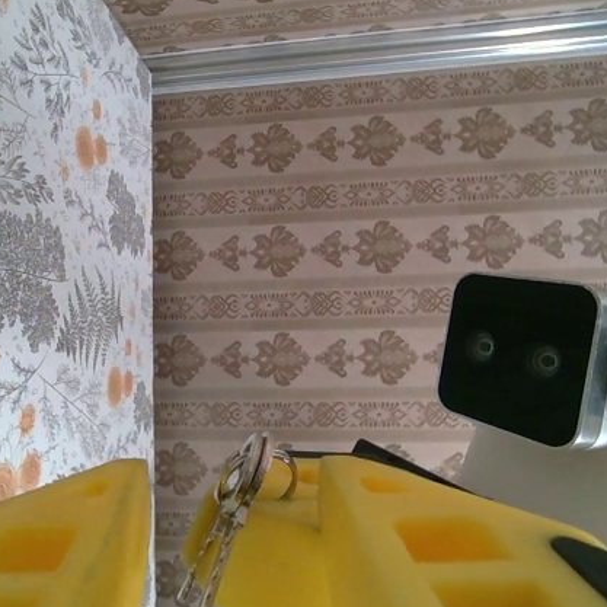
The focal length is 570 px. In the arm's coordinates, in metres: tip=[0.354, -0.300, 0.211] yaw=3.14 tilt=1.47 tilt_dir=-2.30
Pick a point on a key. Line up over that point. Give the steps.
Key: pixel (224, 523)
Going straight down, the gripper lands: left of the image
Gap right in the image ≈ 0.005 m
Gap up in the image ≈ -0.006 m
Image right, in the arm's axes = (cos(yaw), sin(yaw)) = (cos(3.14), sin(3.14)) = (-1.000, 0.002)
Image up, in the arm's axes = (-sin(yaw), cos(yaw)) = (-0.002, -1.000)
Move = gap right * image right + gap up * image up = 0.005 * (-1.000, 0.002) + (-0.006) * (-0.002, -1.000) = (-0.005, 0.006) m
Goal = tip + move = (0.354, -0.300) + (-0.005, 0.006) = (0.349, -0.294) m
Length of the move = sqrt((-0.005)^2 + 0.006^2) = 0.008 m
Already lined up (within 0.02 m)? 0.008 < 0.02, so yes
